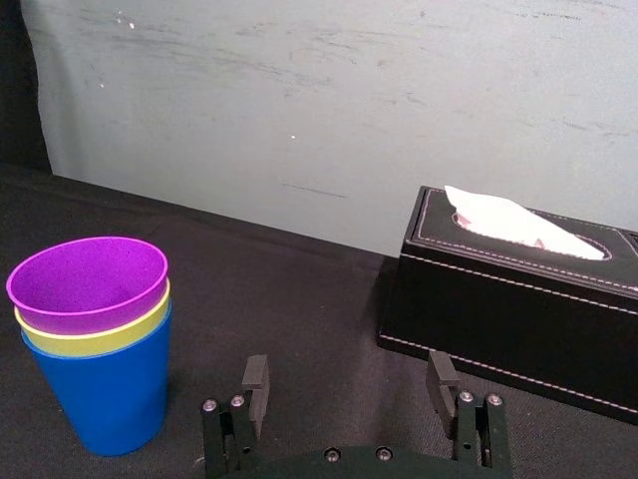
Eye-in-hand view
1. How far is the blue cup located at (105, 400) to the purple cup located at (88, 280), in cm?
6.2 centimetres
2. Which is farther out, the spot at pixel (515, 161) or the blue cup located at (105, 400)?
the spot at pixel (515, 161)
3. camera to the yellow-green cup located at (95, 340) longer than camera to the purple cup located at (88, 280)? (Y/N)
N
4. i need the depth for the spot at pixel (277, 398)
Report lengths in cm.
25.6 centimetres
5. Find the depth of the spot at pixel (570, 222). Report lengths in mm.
335 millimetres
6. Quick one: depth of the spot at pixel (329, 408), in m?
0.254 metres
